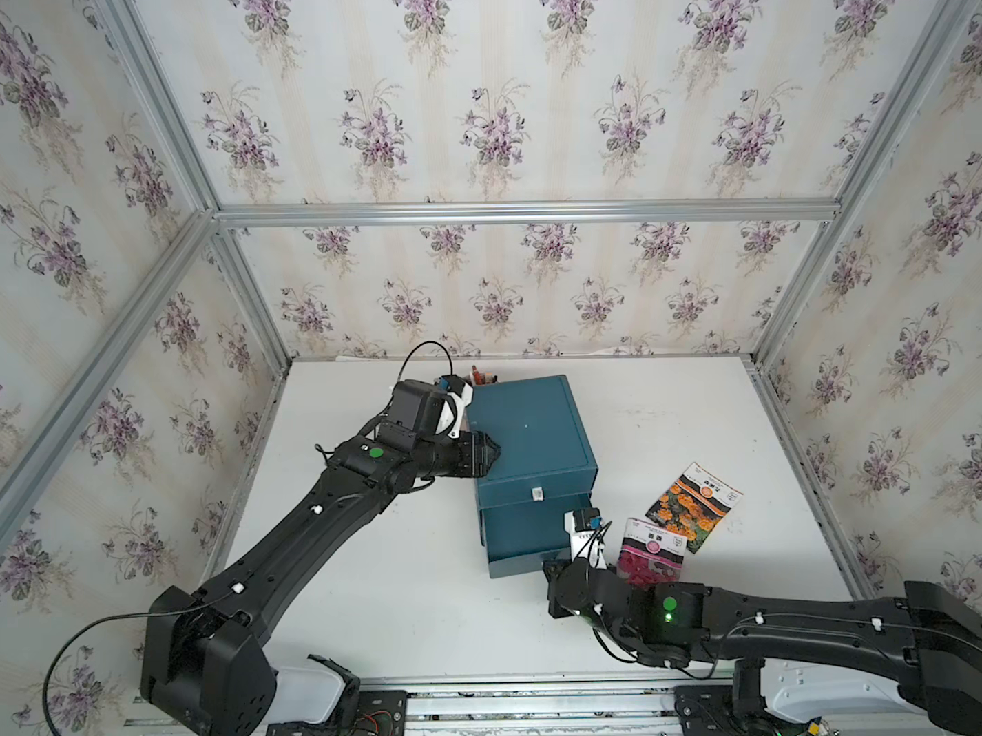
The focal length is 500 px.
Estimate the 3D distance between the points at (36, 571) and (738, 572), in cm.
104.1
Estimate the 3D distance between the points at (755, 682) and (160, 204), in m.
1.146
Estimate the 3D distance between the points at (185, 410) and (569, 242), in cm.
80.5
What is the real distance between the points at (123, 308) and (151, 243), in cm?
14.3
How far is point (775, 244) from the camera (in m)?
1.048
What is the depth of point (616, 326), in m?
1.211
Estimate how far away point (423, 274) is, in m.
1.088
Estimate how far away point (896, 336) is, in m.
0.865
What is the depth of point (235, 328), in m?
1.068
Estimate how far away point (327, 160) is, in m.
0.908
